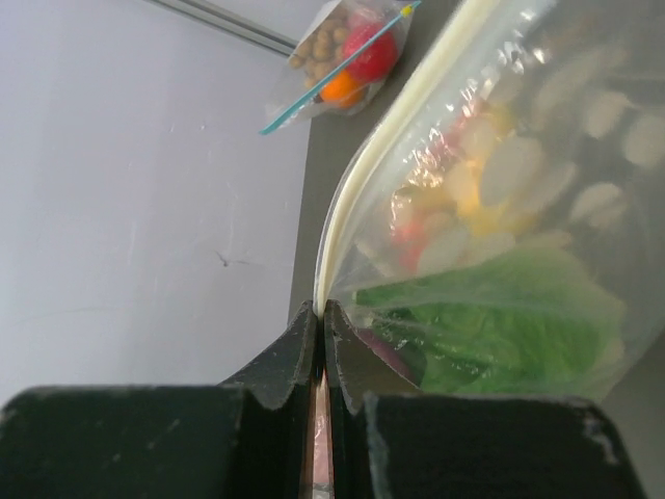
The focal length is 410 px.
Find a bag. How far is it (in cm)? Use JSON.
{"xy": [349, 49], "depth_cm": 55.6}
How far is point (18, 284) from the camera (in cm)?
64.3
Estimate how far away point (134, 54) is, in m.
0.735
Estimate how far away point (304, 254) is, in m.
0.754
